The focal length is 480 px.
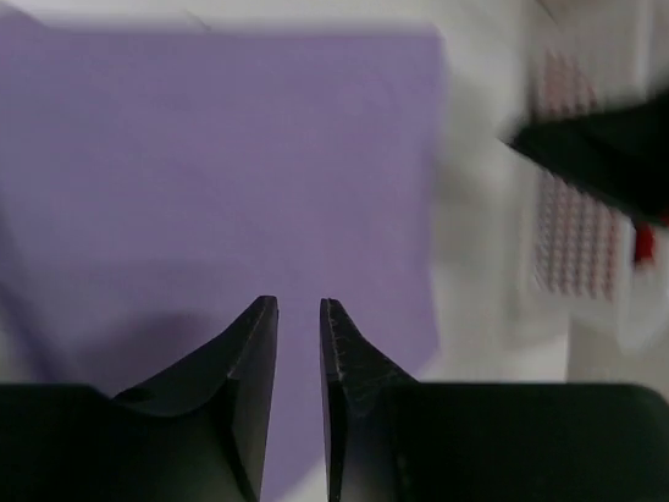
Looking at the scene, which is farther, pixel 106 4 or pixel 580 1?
pixel 580 1

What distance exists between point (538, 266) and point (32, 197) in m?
0.449

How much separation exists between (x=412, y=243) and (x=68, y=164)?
0.239 metres

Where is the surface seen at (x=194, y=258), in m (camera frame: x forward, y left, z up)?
(0.220, 0.065, -0.003)

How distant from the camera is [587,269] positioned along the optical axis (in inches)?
17.52

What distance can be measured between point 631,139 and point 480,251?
18.4cm

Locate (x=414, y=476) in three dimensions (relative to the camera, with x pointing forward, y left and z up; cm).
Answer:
(3.3, -0.6, -1.6)

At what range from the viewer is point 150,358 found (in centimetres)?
20.7

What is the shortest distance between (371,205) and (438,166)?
0.296 ft

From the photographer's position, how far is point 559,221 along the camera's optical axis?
46.8 cm

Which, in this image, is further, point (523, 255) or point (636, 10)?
point (523, 255)

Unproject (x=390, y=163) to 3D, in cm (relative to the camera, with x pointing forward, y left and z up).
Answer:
(32.9, -3.8, 6.0)

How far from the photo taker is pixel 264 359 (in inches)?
5.12

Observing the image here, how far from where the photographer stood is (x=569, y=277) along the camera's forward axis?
0.460 meters

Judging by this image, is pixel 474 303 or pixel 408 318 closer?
pixel 408 318

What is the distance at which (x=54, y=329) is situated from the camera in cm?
17.6

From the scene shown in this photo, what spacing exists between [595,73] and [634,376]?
40.4 centimetres

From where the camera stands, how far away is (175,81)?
208 mm

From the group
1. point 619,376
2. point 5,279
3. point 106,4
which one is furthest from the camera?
point 619,376

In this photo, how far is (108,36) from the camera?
18.5 cm

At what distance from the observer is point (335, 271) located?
0.293 m

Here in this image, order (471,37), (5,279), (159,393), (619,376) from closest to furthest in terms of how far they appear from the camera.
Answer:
(159,393), (5,279), (471,37), (619,376)

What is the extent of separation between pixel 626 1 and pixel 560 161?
0.243 m
